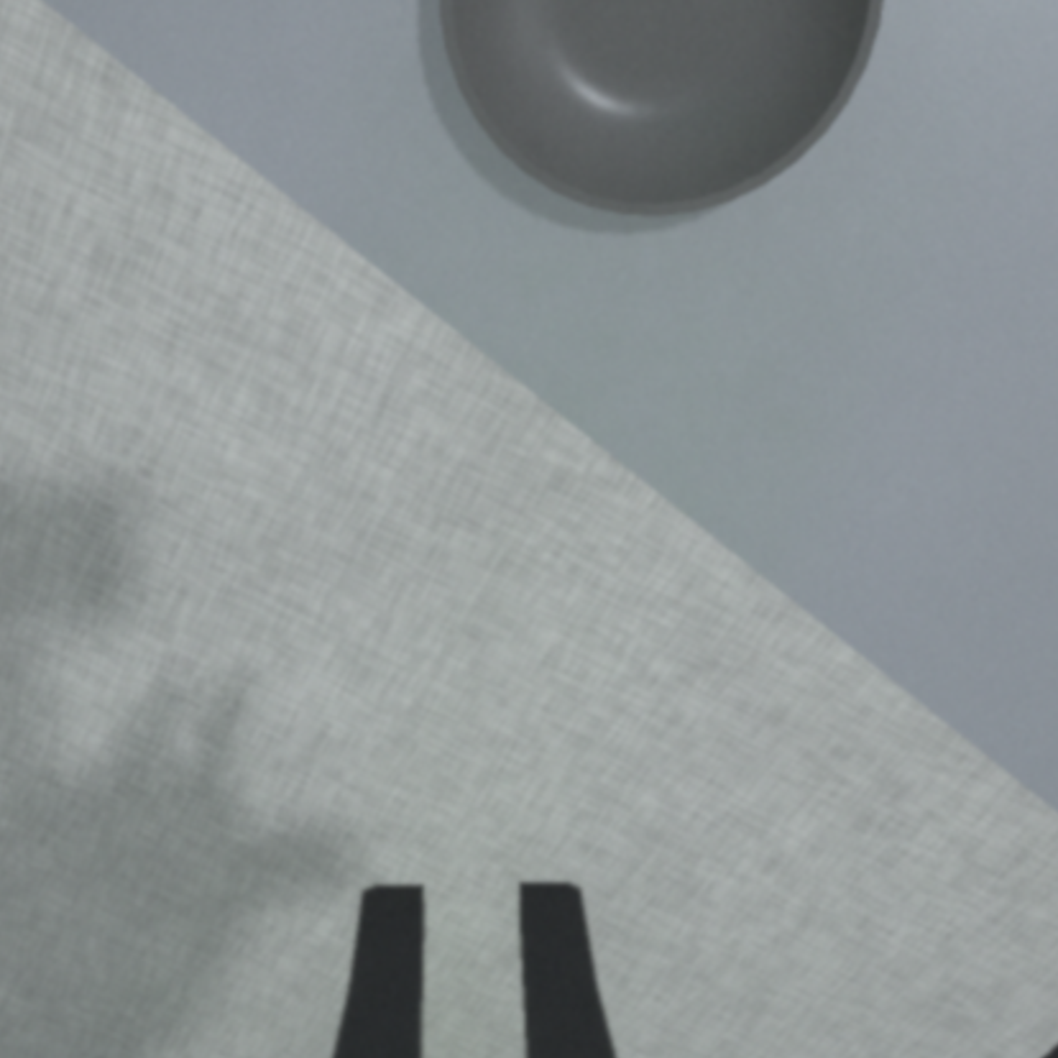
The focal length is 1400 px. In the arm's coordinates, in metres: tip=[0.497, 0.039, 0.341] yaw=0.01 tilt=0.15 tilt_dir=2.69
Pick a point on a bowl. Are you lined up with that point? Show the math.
Bowl: pixel (658, 54)
Going straight down, the gripper lands at: (602, 173)
Offset right in the image ≈ 0.012 m
Offset up in the image ≈ 0.026 m
Image right, in the arm's axes = (cos(yaw), sin(yaw)) = (cos(0.01), sin(0.01)) = (1.000, 0.010)
Image up, in the arm's axes = (-sin(yaw), cos(yaw)) = (-0.010, 1.000)
Move = offset right · image right + offset up · image up = 0.012 · (1.000, 0.010) + 0.026 · (-0.010, 1.000) = (0.012, 0.026) m
Goal = tip + move = (0.497, 0.039) + (0.012, 0.026) = (0.509, 0.065) m
Distance to move = √(0.012² + 0.026²) = 0.029 m
Lined up (within 0.02 m)? 0.029 ≥ 0.02, so no
